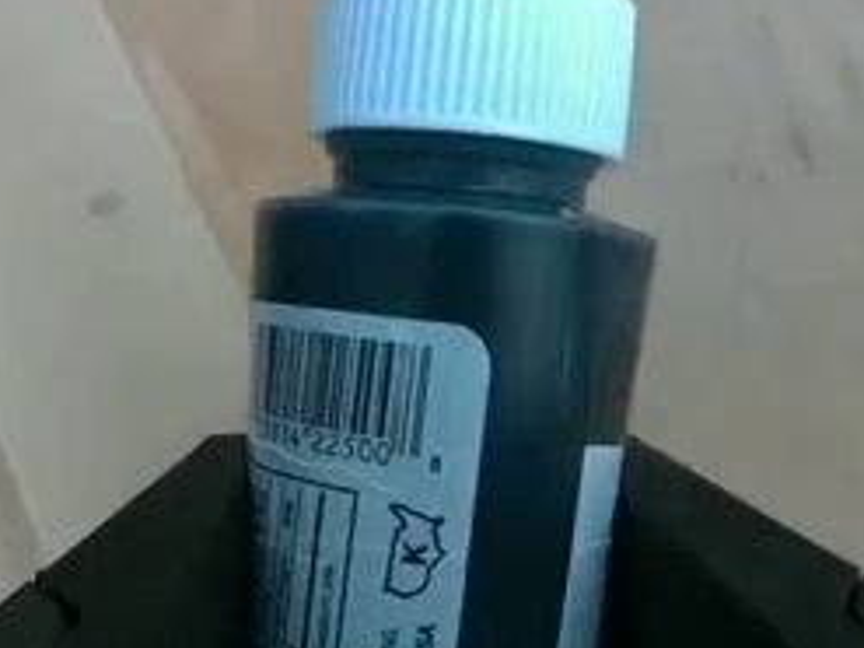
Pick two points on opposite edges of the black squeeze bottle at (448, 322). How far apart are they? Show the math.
Real size ~ 3.0 cm
Endpoints: (258, 309), (638, 336)
Size in pixels = sqrt((638 - 258)**2 + (336 - 309)**2) = 381 px
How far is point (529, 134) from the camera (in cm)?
8.4
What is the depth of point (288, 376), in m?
0.089
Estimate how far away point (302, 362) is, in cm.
8.8
